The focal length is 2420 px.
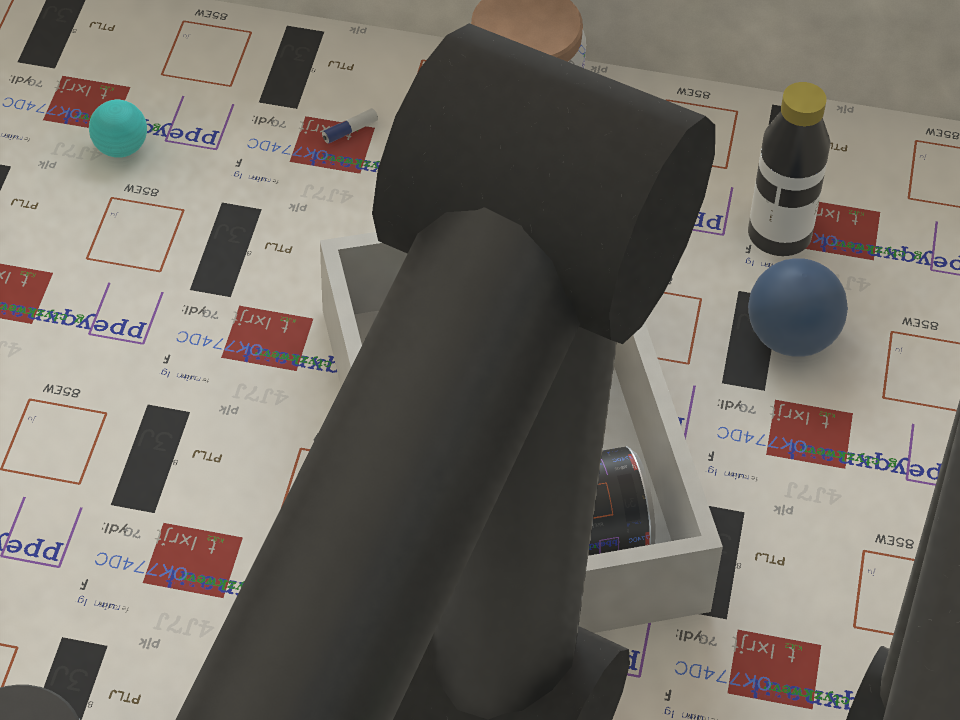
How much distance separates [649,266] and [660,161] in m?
0.060

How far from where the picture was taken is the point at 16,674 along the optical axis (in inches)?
60.13

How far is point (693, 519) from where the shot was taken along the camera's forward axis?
153.0 centimetres

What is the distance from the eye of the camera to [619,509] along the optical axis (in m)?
1.533

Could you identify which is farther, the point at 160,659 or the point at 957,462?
the point at 160,659

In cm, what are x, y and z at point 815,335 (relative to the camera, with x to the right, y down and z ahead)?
(23.0, -1.7, 166.0)

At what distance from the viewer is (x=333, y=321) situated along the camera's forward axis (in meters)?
1.656

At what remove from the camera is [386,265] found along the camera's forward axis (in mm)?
1680

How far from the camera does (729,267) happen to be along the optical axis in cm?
175.4

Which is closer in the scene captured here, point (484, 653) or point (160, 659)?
point (484, 653)

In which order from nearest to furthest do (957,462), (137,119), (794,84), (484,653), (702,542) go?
(957,462) → (484,653) → (702,542) → (794,84) → (137,119)

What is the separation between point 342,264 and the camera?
1669mm

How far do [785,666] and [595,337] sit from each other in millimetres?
560

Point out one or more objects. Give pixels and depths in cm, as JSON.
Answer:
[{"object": "ball", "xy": [798, 307], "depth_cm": 165.3}]

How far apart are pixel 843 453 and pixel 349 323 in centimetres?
34.8

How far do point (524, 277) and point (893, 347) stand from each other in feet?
2.606

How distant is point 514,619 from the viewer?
3.908 ft

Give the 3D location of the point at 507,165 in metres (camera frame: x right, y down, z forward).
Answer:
(0.011, -0.078, 0.968)
